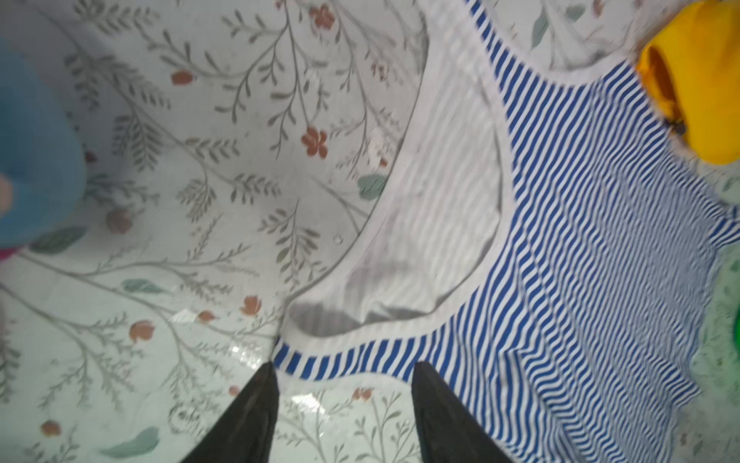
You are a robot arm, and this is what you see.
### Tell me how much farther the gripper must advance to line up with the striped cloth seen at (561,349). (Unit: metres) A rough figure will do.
Approximately 0.11 metres.

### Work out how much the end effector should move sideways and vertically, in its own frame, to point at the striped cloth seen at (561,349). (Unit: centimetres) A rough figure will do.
20 centimetres right; 12 centimetres down.

